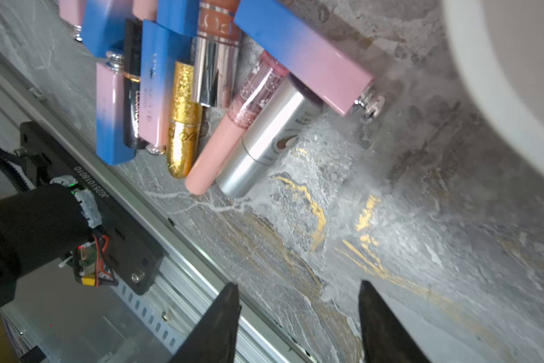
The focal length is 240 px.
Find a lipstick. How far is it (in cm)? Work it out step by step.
Position in the image: (293, 107)
Edge pixels: (250, 127), (281, 153)
Size in the image = √((281 − 250)² + (153 − 127)²) = 40 px
Physical size ≈ 2.1 cm
Depth = focal length × physical size ÷ size in the image = 240 × 2.1 ÷ 40 = 12.6 cm
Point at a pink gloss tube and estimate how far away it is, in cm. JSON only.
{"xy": [269, 72], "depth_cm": 12.2}
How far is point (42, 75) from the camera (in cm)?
22.4
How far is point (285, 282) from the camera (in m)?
0.17
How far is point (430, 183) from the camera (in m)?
0.12
